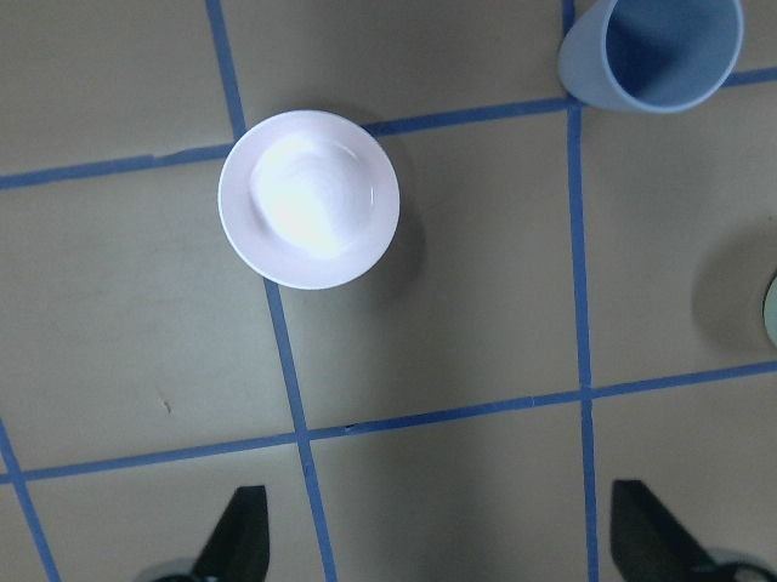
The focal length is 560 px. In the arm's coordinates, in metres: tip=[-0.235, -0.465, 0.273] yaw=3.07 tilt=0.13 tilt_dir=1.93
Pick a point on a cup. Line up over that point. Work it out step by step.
Cup: pixel (635, 55)
Spot straight below the gripper: (390, 284)
Error right in the image ≈ 0.175 m
Error up in the image ≈ 0.161 m
Image right, in the arm's axes = (cos(yaw), sin(yaw)) = (cos(3.07), sin(3.07)) = (-0.997, 0.072)
Image up, in the arm's axes = (-sin(yaw), cos(yaw)) = (-0.072, -0.997)
Move = error right × image right + error up × image up = 0.175 × (-0.997, 0.072) + 0.161 × (-0.072, -0.997) = (-0.186, -0.148) m
Target = tip + move = (-0.235, -0.465) + (-0.186, -0.148) = (-0.421, -0.613) m
Length of the move = √((-0.186)² + (-0.148)²) = 0.238 m
Already lined up (within 0.02 m)? 0.238 ≥ 0.02, so no
